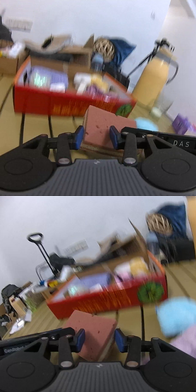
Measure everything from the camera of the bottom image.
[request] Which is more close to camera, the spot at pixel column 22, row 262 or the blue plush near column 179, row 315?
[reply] the blue plush near column 179, row 315
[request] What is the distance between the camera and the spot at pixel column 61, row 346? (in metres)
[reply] 0.078 m
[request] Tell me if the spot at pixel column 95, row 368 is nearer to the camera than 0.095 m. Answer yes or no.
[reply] yes
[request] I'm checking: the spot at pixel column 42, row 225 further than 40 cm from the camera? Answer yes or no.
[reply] yes
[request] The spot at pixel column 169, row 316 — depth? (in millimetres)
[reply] 129 mm
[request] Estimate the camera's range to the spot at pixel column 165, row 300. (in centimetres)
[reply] 21.4 cm
